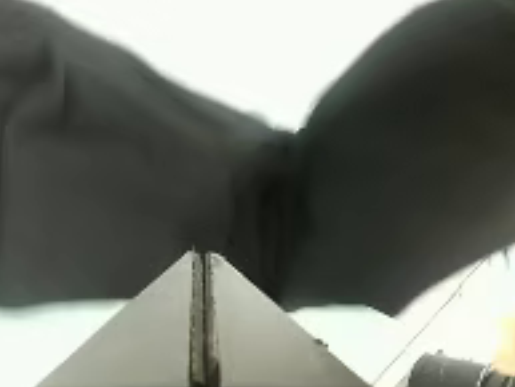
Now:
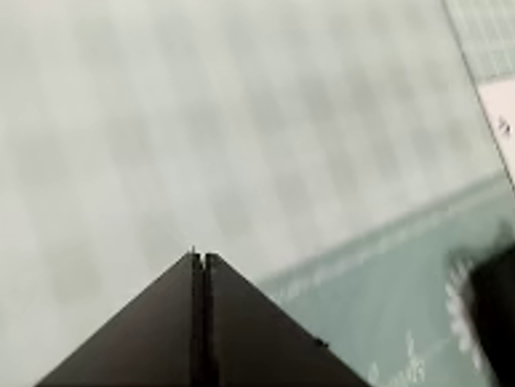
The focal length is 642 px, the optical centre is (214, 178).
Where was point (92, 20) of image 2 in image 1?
out of view
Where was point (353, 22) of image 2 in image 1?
out of view
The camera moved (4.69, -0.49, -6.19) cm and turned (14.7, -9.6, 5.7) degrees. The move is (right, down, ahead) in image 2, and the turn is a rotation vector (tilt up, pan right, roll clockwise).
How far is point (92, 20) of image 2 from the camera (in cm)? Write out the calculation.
In image 1: out of view, so can't triangulate
Depth by eye ≈ 50.5 cm
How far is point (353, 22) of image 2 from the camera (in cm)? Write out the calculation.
In image 1: out of view, so can't triangulate
Depth by eye ≈ 71.2 cm
